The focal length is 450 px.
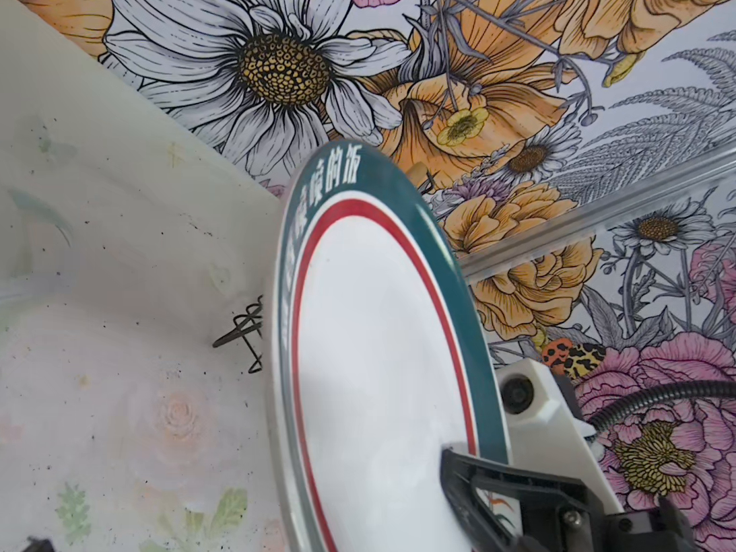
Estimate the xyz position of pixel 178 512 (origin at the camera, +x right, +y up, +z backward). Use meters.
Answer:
(-0.149, -0.174, -0.323)

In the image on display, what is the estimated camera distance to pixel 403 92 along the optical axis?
1.867 ft

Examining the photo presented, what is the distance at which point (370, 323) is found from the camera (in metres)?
0.191

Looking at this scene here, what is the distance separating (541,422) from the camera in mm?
258

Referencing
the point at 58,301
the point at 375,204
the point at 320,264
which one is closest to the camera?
the point at 320,264

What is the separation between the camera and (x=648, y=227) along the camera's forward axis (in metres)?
0.851

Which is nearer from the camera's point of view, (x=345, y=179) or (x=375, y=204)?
(x=345, y=179)

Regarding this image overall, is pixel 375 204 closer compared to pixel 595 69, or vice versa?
pixel 375 204

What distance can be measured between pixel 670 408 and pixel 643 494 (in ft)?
0.408

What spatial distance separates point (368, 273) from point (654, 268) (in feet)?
2.543

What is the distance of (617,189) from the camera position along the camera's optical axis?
853mm

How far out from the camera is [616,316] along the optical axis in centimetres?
82.9

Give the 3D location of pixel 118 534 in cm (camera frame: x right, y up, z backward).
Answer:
(-17.3, -16.7, -27.7)

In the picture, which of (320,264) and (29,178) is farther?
(29,178)

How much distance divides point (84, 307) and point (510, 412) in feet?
0.998

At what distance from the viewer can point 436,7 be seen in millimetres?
493

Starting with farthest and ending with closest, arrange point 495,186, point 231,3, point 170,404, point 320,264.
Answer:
point 495,186 > point 231,3 > point 170,404 > point 320,264

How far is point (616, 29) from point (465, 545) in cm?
57.3

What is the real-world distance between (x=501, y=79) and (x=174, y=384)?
49.5 centimetres

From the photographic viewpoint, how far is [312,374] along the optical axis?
5.88 inches

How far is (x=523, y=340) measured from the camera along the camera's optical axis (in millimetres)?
886

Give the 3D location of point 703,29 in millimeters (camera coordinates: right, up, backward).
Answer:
(366, 256, -613)

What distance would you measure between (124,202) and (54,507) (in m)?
0.249
